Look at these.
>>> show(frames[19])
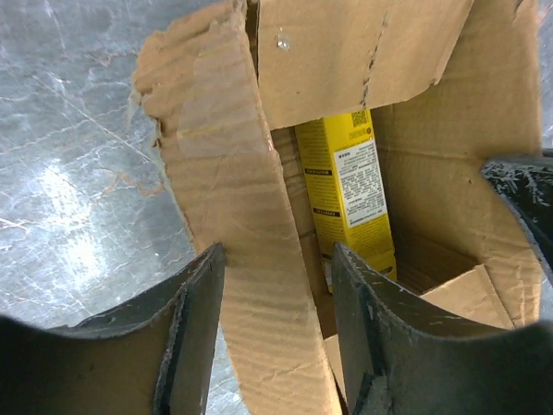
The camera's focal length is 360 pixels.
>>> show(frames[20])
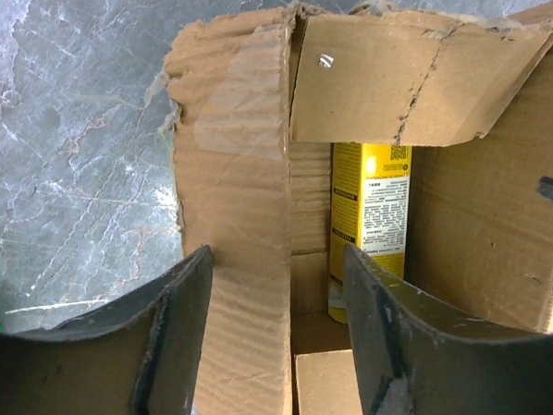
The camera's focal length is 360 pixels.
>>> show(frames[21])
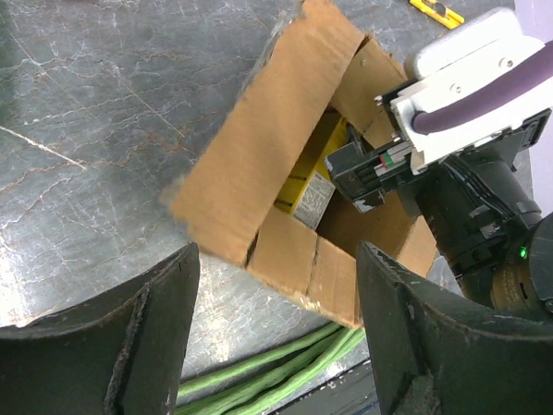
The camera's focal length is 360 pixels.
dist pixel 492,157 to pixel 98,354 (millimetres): 218
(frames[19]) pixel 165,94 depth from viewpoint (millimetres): 138
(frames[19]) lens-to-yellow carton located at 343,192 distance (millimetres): 239
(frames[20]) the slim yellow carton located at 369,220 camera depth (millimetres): 238
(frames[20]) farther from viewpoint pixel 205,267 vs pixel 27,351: pixel 205,267
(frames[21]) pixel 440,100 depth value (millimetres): 142
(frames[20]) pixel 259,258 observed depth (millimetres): 136
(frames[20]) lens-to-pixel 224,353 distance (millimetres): 151
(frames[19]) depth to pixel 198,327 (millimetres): 100
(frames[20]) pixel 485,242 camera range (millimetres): 193
